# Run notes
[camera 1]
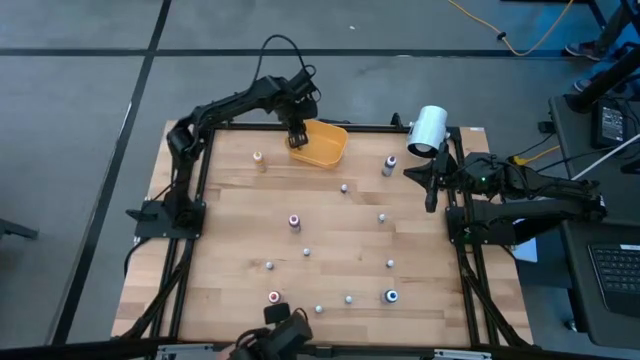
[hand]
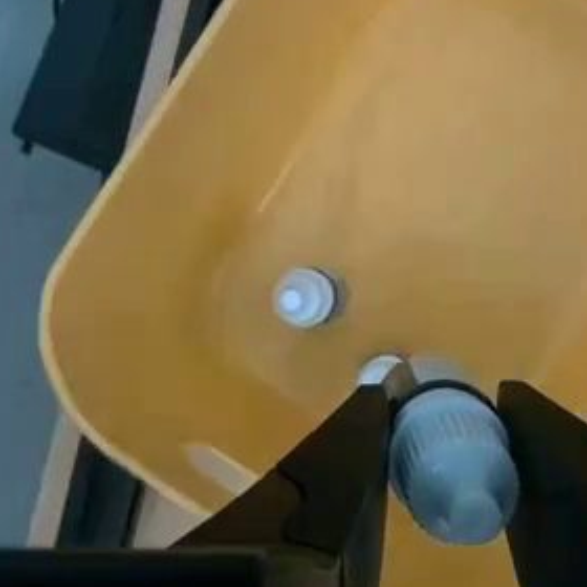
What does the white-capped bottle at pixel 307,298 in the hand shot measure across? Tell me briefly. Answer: 1.9cm or so.
